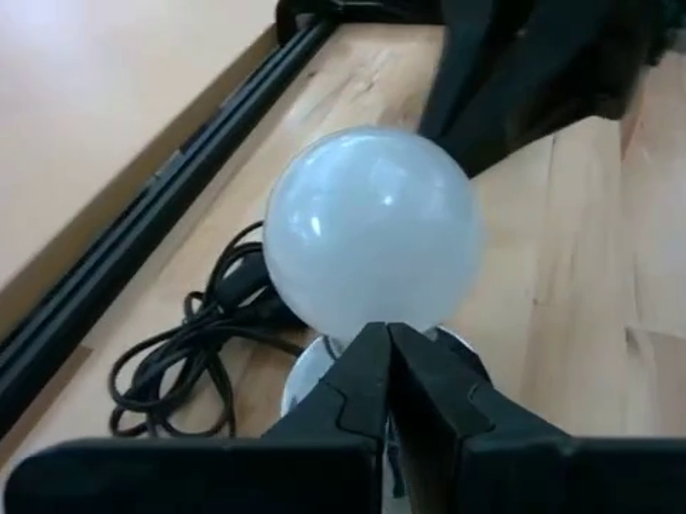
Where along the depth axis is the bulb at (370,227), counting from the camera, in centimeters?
About 11.3 cm
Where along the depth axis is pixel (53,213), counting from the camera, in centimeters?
About 34.2 cm
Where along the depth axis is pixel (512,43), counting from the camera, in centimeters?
About 14.5 cm
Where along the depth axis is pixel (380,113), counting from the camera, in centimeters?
About 39.0 cm
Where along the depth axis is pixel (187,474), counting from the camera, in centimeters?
About 3.4 cm
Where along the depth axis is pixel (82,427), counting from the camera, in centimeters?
About 23.4 cm
